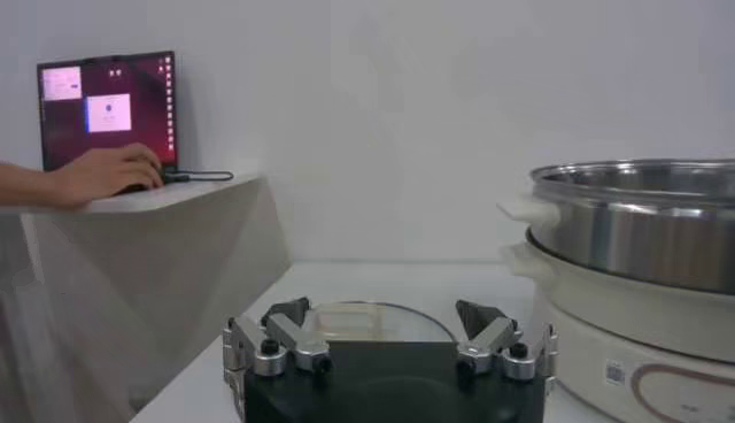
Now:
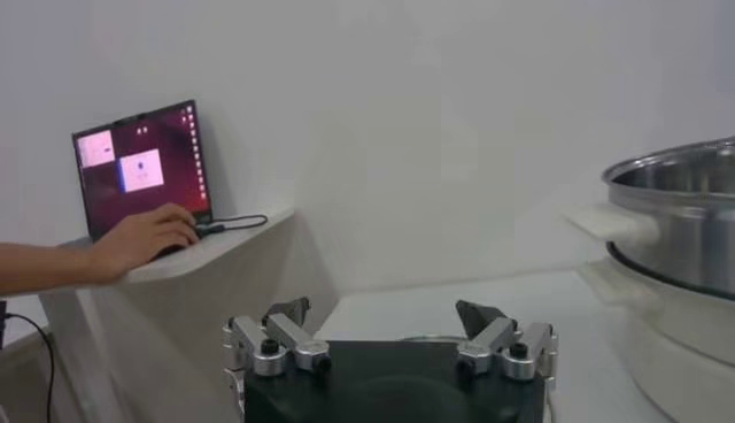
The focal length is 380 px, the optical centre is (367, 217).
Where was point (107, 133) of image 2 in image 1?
[76, 70]
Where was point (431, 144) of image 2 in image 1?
[398, 130]
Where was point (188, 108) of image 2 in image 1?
[167, 58]
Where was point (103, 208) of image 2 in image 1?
[62, 145]
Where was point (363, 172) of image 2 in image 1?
[331, 147]
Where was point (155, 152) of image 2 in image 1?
[126, 97]
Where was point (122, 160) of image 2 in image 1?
[89, 99]
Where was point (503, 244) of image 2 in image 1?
[450, 231]
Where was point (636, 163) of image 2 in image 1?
[560, 169]
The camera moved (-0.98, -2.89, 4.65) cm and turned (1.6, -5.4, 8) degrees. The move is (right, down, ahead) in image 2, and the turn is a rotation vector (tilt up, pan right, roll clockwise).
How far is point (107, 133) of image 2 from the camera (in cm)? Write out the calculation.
In image 1: (76, 70)
Lens distortion: small
Corrected for the turn = (76, 70) rotated by (-1.6, 5.4, -8) degrees = (116, 127)
Parallax in x = 116 - 107 = 9 px, too small to triangulate
Depth by eye: about 93.5 cm
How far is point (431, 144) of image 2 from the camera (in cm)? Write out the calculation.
In image 1: (398, 130)
Lens distortion: small
Corrected for the turn = (398, 130) rotated by (-1.6, 5.4, -8) degrees = (422, 134)
Parallax in y = 134 - 144 = -10 px
Pixels from centre = 134 - 217 = -83 px
Depth = (focal length * move down - pixels from centre * move ahead) / parallax = (380 * (-2.89) - (-83) * 4.65) / (-10) = (-1098.2 - (-385.95)) / (-10) = -712.25 / (-10) = 71.2 cm
